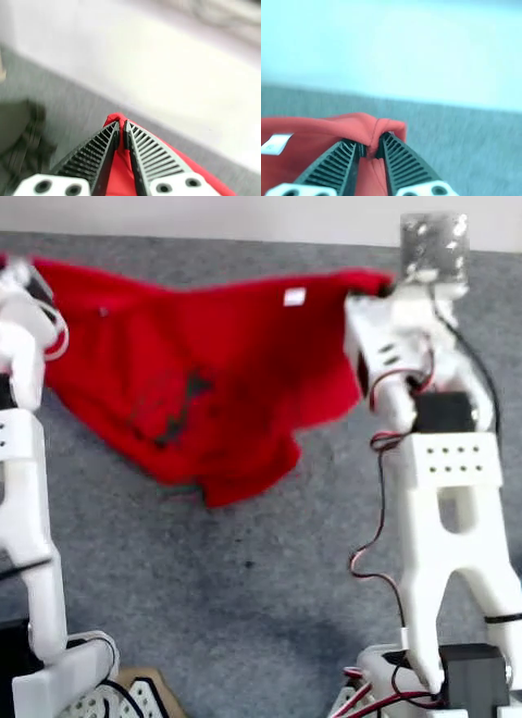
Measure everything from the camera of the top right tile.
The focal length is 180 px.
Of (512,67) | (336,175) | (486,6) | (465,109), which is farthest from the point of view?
(465,109)

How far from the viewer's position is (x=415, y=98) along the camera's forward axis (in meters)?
0.426

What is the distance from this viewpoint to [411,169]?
8.6 centimetres

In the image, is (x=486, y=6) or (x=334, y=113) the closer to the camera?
(x=486, y=6)

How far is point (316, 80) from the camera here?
42.2cm

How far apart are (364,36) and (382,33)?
0.034 metres

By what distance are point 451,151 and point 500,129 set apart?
125 millimetres

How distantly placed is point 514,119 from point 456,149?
16.4cm

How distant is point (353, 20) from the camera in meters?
0.314

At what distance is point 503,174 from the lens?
0.322m

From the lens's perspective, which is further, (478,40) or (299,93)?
(299,93)

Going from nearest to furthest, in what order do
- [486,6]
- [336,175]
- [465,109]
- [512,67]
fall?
1. [336,175]
2. [486,6]
3. [512,67]
4. [465,109]

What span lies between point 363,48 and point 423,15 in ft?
0.408

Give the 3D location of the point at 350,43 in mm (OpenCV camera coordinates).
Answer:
(-82, -103, 346)

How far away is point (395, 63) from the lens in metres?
0.368

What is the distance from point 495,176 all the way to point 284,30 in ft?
1.507

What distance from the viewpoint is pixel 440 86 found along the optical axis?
1.299ft

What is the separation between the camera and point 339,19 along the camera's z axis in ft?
1.038

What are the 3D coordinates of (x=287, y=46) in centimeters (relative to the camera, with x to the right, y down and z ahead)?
(-21.2, -10.3, 36.6)

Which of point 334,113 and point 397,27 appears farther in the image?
point 334,113

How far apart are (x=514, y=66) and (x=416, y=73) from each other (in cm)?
18.1

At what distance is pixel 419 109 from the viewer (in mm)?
412

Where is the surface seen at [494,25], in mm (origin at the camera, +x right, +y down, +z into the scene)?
(160, -117, 297)
